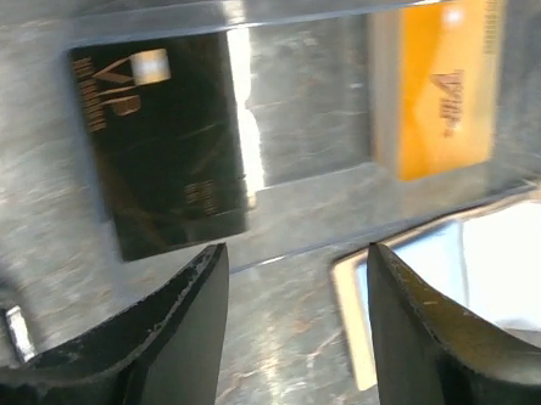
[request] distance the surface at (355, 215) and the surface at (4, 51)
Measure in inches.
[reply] 7.2
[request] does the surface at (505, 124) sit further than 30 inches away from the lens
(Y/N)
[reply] N
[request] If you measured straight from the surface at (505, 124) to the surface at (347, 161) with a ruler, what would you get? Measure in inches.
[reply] 4.1
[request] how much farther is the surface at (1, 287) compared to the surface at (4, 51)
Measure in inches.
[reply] 1.5
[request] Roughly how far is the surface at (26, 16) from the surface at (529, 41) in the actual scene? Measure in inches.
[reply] 9.8
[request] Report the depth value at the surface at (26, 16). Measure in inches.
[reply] 8.0
